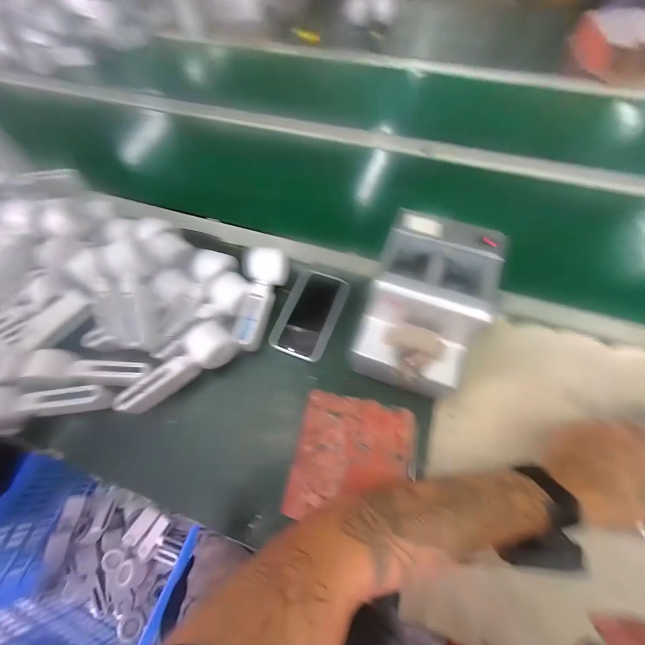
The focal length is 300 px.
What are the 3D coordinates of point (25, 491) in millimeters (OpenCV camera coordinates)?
(-696, 397, 691)

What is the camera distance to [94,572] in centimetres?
76.0

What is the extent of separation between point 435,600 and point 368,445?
16.7cm

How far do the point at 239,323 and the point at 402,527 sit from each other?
319 mm

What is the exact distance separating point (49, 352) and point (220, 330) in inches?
9.21

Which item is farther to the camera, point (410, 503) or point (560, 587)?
point (560, 587)

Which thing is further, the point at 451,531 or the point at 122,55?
the point at 122,55

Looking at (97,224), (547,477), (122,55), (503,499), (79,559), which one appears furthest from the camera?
(122,55)

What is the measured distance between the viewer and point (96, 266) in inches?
16.71

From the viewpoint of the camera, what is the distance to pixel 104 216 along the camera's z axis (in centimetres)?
52.0

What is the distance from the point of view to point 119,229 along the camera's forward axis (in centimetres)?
49.5

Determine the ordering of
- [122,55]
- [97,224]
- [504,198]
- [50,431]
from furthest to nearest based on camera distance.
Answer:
[122,55]
[504,198]
[97,224]
[50,431]

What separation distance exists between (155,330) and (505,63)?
1754 mm

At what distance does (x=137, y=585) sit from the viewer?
0.752 meters

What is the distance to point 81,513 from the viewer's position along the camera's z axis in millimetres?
806

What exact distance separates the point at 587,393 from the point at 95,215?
2.599 feet

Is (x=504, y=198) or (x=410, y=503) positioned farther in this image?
(x=504, y=198)

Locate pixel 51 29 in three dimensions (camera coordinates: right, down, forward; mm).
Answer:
(-787, -850, 885)

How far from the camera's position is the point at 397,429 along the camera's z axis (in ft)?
1.204

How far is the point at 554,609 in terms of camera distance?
0.983 feet

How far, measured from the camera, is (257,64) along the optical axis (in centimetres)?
90.5

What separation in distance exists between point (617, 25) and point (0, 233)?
4.988ft

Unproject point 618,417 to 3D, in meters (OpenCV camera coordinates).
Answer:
(0.358, 0.116, 0.374)
